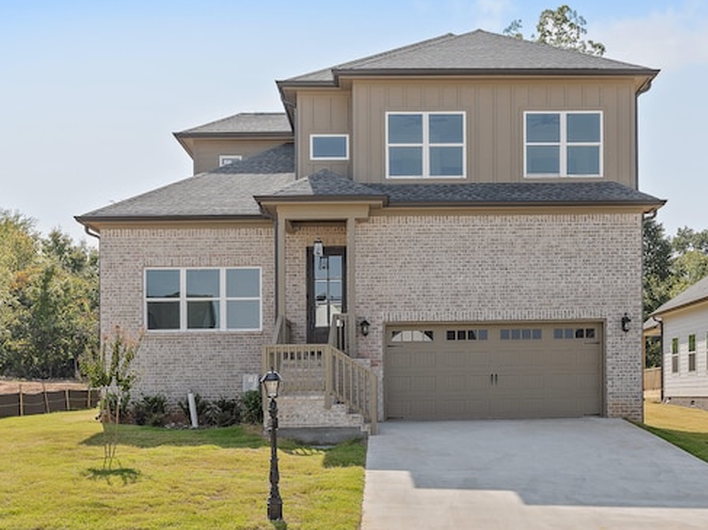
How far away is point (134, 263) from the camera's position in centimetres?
1901

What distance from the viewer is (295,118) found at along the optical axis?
799 inches

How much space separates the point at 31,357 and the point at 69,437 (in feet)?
78.4

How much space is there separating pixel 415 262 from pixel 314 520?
8688 millimetres

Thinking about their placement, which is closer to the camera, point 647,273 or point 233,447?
point 233,447

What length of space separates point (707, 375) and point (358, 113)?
51.9 feet

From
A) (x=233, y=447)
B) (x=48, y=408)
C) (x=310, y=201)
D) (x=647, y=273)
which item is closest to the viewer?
(x=233, y=447)

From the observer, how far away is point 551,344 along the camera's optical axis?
18.3m

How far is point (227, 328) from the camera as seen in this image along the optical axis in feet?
62.1

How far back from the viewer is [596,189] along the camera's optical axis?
18.4 metres

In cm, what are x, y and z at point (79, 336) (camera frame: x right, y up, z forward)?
(-1161, -301, 3833)

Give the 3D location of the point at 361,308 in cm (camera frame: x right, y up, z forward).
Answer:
(15, -88, 1812)

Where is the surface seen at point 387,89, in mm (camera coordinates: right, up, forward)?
(715, 3750, 19061)

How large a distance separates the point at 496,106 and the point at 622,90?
2724mm

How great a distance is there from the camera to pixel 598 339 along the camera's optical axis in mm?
18231

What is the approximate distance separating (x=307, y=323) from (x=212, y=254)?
2464 mm

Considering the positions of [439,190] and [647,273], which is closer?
[439,190]

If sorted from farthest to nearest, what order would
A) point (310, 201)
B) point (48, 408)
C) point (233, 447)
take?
point (48, 408) > point (310, 201) > point (233, 447)

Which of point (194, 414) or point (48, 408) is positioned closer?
point (194, 414)

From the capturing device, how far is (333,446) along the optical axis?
50.0 feet

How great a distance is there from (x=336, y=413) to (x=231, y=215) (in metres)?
5.29

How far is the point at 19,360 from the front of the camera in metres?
37.7

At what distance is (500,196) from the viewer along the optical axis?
59.5 ft
